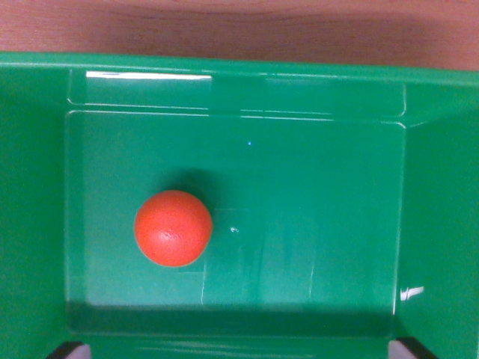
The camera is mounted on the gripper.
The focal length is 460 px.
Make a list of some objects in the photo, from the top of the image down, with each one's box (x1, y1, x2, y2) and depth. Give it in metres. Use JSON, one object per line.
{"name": "green plastic bin", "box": [0, 53, 479, 359], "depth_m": 0.477}
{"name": "red ball", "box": [135, 191, 213, 267], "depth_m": 0.407}

